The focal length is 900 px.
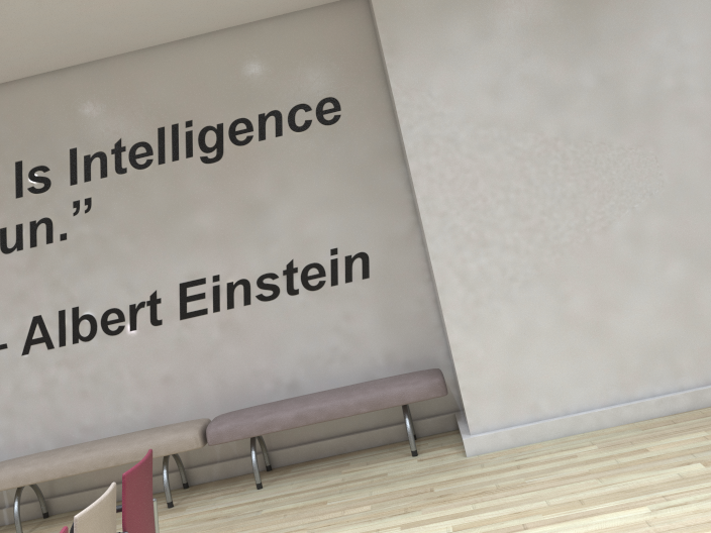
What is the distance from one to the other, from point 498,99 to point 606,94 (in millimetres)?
737

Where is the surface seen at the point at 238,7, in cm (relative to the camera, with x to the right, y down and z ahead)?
(-86, -191, 654)

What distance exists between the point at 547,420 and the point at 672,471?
1.28 metres

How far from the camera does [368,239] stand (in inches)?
281

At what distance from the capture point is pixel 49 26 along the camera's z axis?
5.96 meters

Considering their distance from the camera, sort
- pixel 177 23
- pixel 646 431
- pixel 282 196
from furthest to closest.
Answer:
pixel 282 196
pixel 177 23
pixel 646 431

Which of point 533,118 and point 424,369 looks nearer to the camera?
point 533,118

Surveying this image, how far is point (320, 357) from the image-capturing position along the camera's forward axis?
719 cm

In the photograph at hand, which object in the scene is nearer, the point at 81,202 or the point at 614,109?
the point at 614,109

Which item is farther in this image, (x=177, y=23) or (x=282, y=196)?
(x=282, y=196)

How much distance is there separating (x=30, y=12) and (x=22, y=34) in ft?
1.55

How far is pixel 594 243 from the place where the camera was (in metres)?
6.20

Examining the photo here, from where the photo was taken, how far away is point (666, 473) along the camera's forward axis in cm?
503

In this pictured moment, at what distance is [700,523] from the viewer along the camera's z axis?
426 cm

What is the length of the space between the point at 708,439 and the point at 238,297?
3605 mm

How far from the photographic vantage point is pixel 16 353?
7305mm

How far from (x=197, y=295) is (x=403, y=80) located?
244 centimetres

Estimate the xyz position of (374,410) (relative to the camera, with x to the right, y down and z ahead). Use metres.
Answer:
(0.14, 1.05, 6.60)

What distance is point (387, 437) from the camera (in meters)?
7.13

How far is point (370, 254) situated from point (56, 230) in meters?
2.56

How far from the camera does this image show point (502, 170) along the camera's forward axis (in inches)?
244

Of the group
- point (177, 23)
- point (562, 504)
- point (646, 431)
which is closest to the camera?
point (562, 504)

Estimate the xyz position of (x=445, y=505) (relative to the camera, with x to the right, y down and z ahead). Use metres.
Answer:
(0.53, 1.41, 5.34)
